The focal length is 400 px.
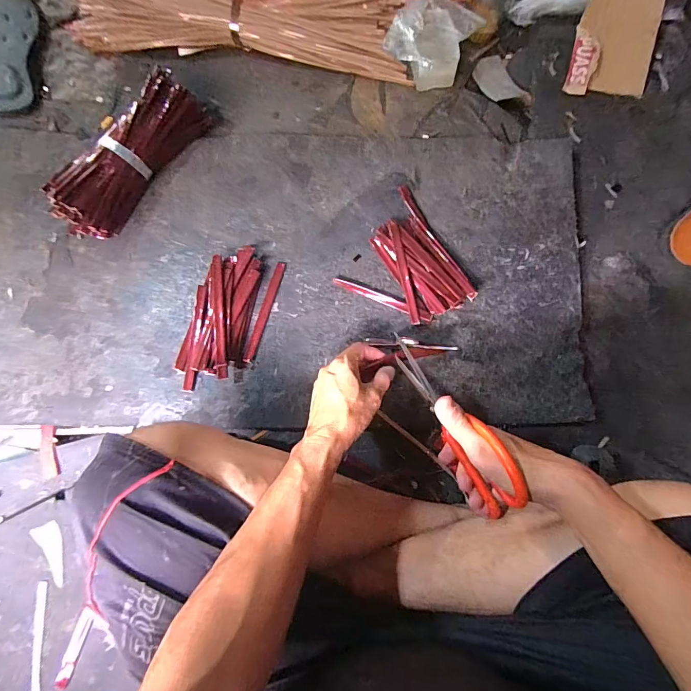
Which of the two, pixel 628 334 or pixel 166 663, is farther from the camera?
pixel 628 334

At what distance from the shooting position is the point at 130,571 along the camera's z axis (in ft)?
1.057

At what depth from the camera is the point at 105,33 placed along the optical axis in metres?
0.645

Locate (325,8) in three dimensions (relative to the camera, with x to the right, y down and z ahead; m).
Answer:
(-0.031, -0.531, 0.628)

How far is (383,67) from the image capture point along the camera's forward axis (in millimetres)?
634

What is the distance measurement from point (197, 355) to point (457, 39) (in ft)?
1.957

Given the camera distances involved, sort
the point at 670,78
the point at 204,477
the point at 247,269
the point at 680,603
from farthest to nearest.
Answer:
the point at 670,78, the point at 247,269, the point at 204,477, the point at 680,603

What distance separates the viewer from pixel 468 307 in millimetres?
542

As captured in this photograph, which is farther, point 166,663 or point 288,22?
point 288,22

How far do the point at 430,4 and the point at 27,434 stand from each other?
34.85 inches

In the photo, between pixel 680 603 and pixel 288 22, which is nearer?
pixel 680 603

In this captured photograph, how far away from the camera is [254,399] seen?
21.07 inches

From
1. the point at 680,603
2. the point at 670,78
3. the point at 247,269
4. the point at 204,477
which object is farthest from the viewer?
the point at 670,78

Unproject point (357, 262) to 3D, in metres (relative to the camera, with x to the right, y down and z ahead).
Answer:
(0.016, -0.117, 0.564)

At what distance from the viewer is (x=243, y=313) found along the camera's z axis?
0.540 m

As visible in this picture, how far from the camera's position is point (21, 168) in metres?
0.584

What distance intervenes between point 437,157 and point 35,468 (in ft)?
2.271

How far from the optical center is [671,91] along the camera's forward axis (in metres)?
0.602

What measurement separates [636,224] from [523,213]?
0.593ft

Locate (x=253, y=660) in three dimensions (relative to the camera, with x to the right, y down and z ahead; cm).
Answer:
(-6.5, 22.2, 28.1)

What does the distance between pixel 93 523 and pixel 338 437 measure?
0.212 meters

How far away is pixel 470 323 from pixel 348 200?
24.6 centimetres

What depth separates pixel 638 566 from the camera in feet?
0.923
